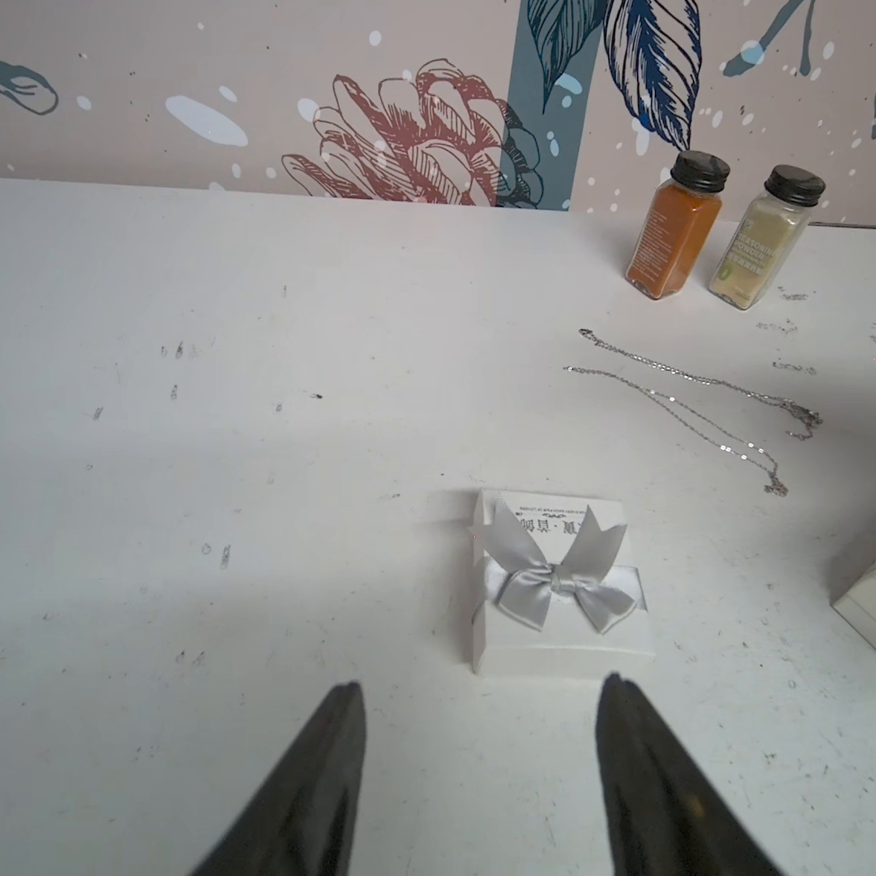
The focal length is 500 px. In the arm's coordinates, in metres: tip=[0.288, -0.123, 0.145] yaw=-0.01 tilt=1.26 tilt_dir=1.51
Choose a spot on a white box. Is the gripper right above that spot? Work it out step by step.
White box: pixel (565, 650)
Spot straight below the gripper: (424, 829)
Error right in the image ~ 0.051 m
Error up in the image ~ 0.052 m
Image right, in the arm's axes = (cos(yaw), sin(yaw)) = (cos(-0.01), sin(-0.01)) = (1.000, -0.010)
Image up, in the arm's axes = (-sin(yaw), cos(yaw)) = (0.010, 1.000)
Move = error right * image right + error up * image up = 0.051 * (1.000, -0.010) + 0.052 * (0.010, 1.000) = (0.052, 0.051) m
New position = tip + move = (0.288, -0.123) + (0.052, 0.051) = (0.340, -0.072) m
Length of the move = sqrt(0.052**2 + 0.051**2) = 0.073 m
Lined up (within 0.02 m)? 0.073 >= 0.02, so no
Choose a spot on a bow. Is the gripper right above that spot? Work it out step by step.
Bow: pixel (574, 576)
Spot straight below the gripper: (424, 829)
Error right in the image ~ 0.056 m
Error up in the image ~ 0.078 m
Image right, in the arm's axes = (cos(yaw), sin(yaw)) = (cos(-0.01), sin(-0.01)) = (1.000, -0.010)
Image up, in the arm's axes = (-sin(yaw), cos(yaw)) = (0.010, 1.000)
Move = error right * image right + error up * image up = 0.056 * (1.000, -0.010) + 0.078 * (0.010, 1.000) = (0.057, 0.077) m
New position = tip + move = (0.288, -0.123) + (0.057, 0.077) = (0.345, -0.046) m
Length of the move = sqrt(0.057**2 + 0.077**2) = 0.096 m
Lined up (within 0.02 m)? 0.096 >= 0.02, so no
